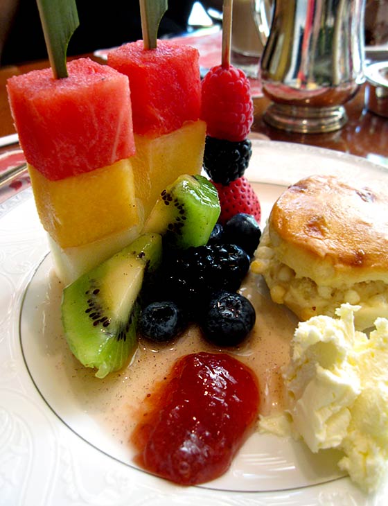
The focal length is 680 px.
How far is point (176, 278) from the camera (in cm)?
20.3
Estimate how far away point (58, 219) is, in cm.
19.6
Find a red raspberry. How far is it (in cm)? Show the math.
Pixel: (226, 103)
Edges: (220, 65), (231, 140)
Size in the image = sqrt((231 - 220)^2 + (140 - 65)^2) = 76 px
Actual size ≈ 2.4 cm
Distance from the camera = focal length * actual size / size in the image = 680 * 2.4 / 76 = 21.5 cm
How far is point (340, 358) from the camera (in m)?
0.17
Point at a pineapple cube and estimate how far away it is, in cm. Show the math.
Pixel: (86, 204)
Edges: (38, 211), (134, 197)
Size in the image = sqrt((134 - 38)^2 + (211 - 197)^2) = 97 px
Actual size ≈ 2.8 cm
Distance from the camera = focal length * actual size / size in the image = 680 * 2.8 / 97 = 19.6 cm
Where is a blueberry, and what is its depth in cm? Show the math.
Pixel: (228, 319)
Edges: (214, 343), (242, 295)
Size in the image = sqrt((242 - 214)^2 + (343 - 295)^2) = 56 px
Actual size ≈ 1.6 cm
Distance from the camera = focal length * actual size / size in the image = 680 * 1.6 / 56 = 19.4 cm
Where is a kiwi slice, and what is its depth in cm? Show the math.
Pixel: (109, 306)
Edges: (83, 364), (141, 235)
Size in the image = sqrt((141 - 83)^2 + (364 - 235)^2) = 141 px
Actual size ≈ 4.0 cm
Distance from the camera = focal length * actual size / size in the image = 680 * 4.0 / 141 = 19.3 cm
